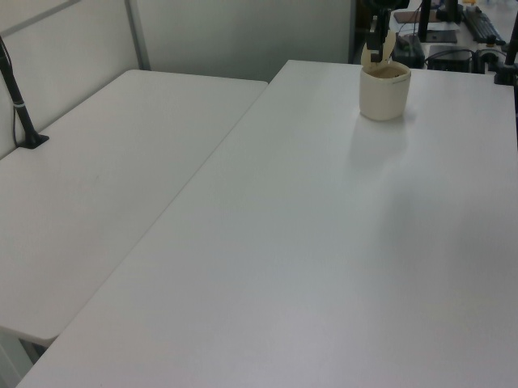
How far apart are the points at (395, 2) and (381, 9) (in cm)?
3.0
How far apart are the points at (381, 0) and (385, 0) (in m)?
0.008
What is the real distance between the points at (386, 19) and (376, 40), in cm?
4.6
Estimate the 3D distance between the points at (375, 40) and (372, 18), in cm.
4.1
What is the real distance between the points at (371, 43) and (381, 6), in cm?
8.2
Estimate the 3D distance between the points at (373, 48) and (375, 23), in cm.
7.1
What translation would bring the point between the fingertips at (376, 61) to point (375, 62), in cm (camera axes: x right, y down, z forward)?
-0.5, 0.6, -0.8
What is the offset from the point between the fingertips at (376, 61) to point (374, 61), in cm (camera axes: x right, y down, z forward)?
-0.9, 0.5, -1.4
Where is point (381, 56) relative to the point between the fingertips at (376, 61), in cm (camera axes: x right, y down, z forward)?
0.7, -0.5, -1.5
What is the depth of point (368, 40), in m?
1.009
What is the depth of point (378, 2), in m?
0.965
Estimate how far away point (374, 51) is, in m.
1.053
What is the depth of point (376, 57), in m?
1.060
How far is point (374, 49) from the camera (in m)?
1.051
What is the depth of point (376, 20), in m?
0.988
